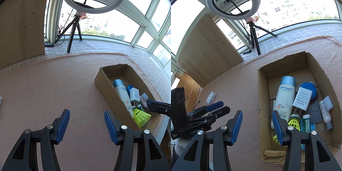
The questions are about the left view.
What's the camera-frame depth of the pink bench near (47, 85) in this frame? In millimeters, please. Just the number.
236

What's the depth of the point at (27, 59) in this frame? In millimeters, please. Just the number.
284

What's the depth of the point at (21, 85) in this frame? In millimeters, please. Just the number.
210

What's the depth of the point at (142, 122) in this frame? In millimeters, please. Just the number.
185

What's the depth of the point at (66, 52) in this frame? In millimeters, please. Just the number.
362

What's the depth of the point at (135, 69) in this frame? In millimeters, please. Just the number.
434

